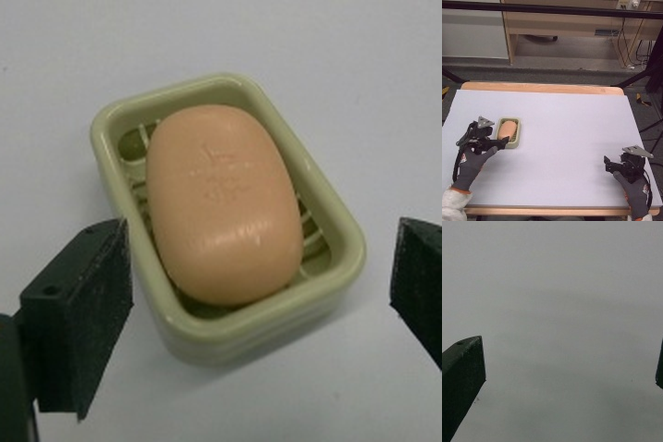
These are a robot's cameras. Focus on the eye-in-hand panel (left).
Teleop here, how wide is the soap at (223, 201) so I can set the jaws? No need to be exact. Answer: 54 mm.
